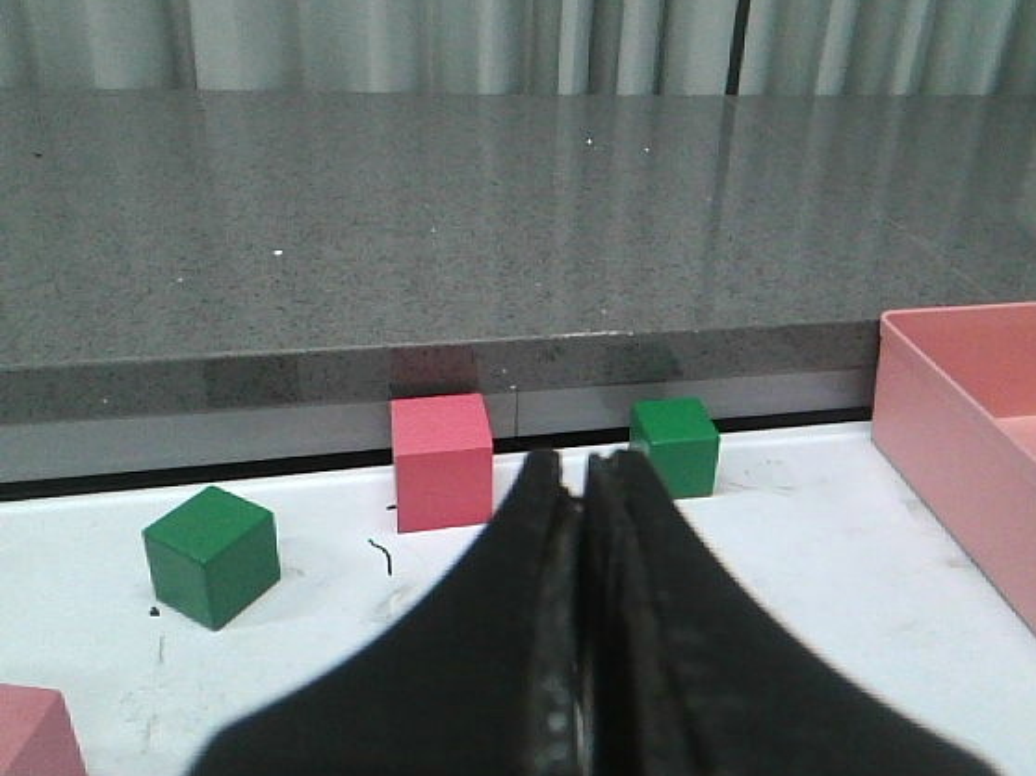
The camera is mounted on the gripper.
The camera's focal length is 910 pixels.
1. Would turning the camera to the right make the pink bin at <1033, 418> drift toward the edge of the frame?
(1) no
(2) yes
(1)
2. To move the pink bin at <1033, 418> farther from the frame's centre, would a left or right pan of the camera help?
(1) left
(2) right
(1)
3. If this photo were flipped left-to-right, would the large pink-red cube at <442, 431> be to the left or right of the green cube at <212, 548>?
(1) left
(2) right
(1)
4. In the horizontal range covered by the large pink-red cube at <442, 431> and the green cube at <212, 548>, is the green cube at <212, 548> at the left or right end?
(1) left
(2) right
(1)
